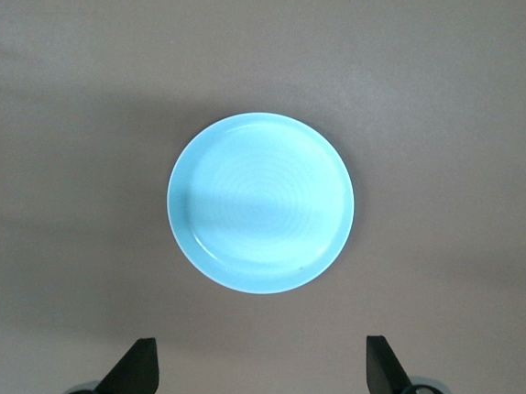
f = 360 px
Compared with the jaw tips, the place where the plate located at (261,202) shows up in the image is higher.
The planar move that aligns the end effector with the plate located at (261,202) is 1.2 cm to the left and 4.7 cm up.
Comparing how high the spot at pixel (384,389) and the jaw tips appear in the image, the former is lower.
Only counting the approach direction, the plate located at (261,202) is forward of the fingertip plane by 21.3 cm.
